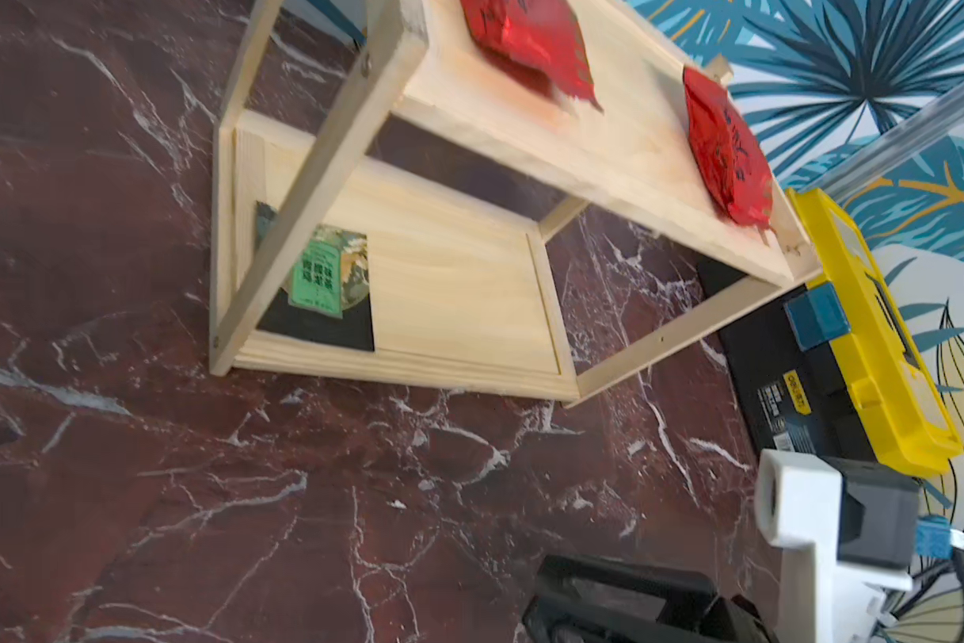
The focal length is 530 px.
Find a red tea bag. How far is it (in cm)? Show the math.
Position in the image: (726, 149)
Edges: (687, 66), (759, 226)
Apparent size = √((759 − 687)² + (226 − 66)²) = 175 px
Real size ≈ 10.1 cm
Depth = focal length × real size / apparent size = 530 × 10.1 / 175 = 30.6 cm
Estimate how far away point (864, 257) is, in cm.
71.7
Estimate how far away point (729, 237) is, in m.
0.301
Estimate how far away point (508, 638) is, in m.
0.367
